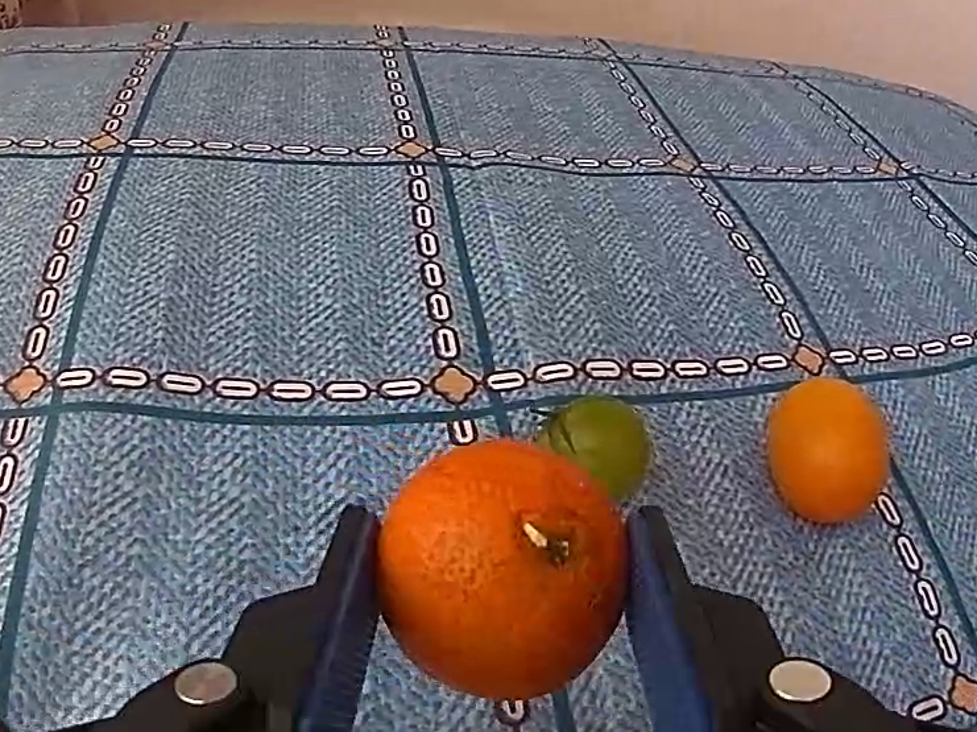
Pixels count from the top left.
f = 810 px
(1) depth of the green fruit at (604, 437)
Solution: 20.4 cm
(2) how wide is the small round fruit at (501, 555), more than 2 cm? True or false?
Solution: true
